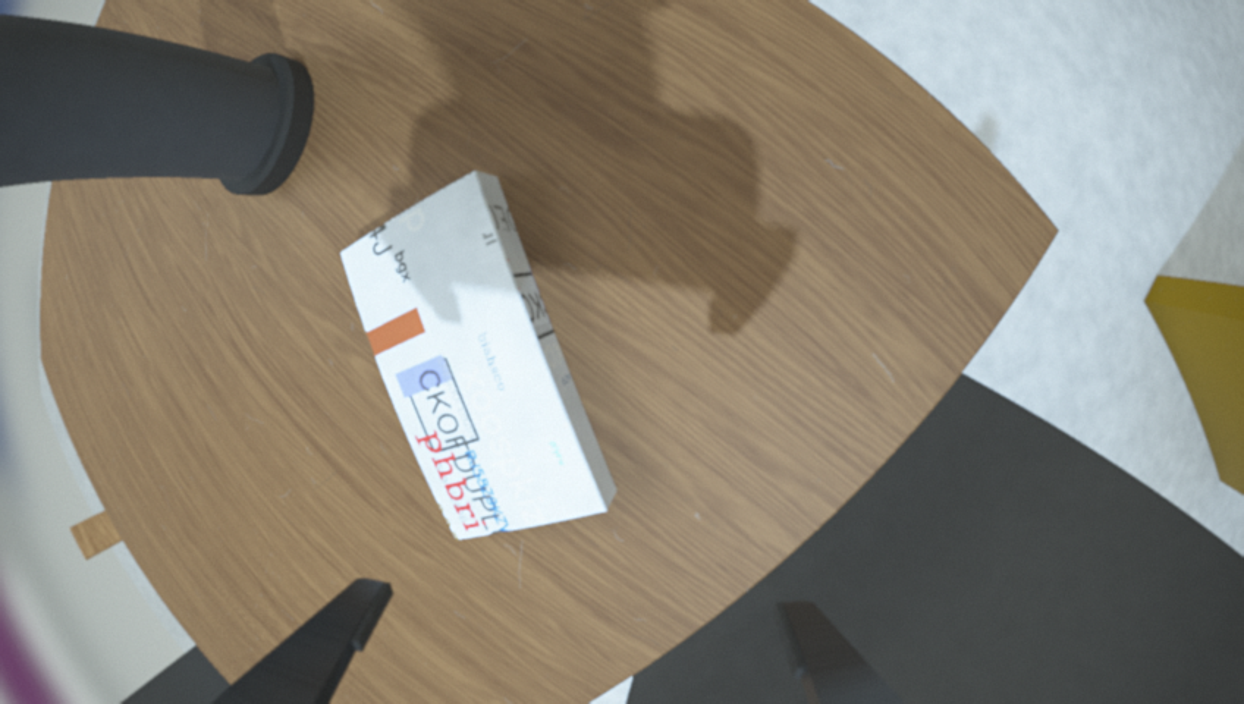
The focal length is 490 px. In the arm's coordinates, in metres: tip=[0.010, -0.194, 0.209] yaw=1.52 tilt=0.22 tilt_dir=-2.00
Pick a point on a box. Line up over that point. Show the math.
Box: pixel (476, 364)
Going straight down, the gripper lands at: (651, 441)
Gap right in the image ≈ -0.073 m
Gap up in the image ≈ 0.033 m
Image right, in the arm's axes = (cos(yaw), sin(yaw)) = (cos(1.52), sin(1.52)) = (0.051, 0.999)
Image up, in the arm's axes = (-sin(yaw), cos(yaw)) = (-0.999, 0.051)
Move = gap right × image right + gap up × image up = -0.073 × (0.051, 0.999) + 0.033 × (-0.999, 0.051) = (-0.037, -0.071) m
Goal = tip + move = (0.010, -0.194) + (-0.037, -0.071) = (-0.027, -0.265) m
Distance to move = √((-0.037)² + (-0.071)²) = 0.080 m
Lined up before moving (within 0.02 m)? 0.080 ≥ 0.02, so no
